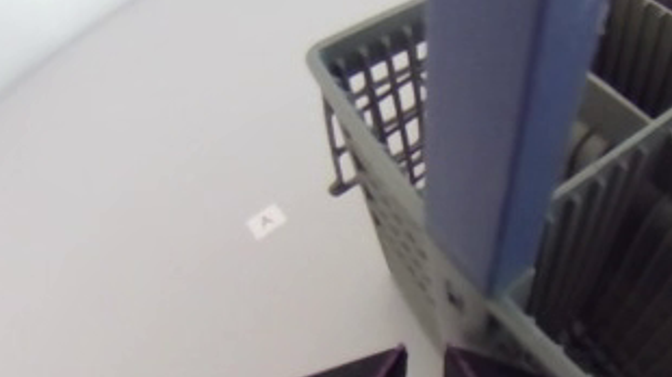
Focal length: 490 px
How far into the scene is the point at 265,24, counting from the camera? Roughly 15 in
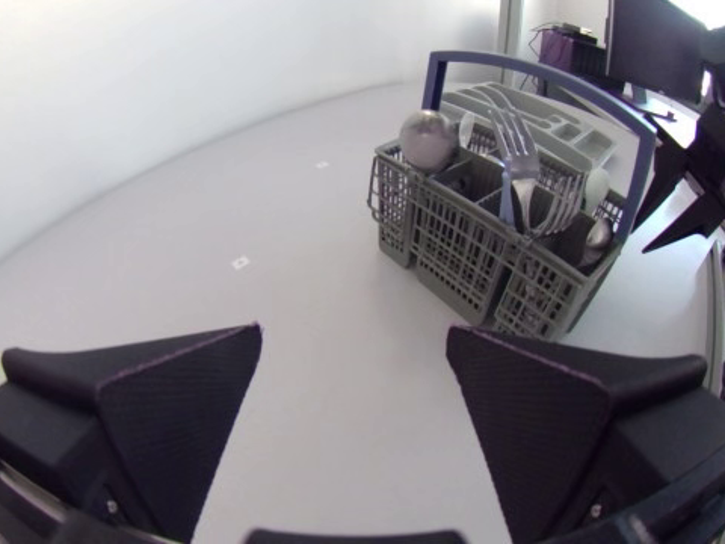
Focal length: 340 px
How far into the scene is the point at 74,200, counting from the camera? Roughly 18 in
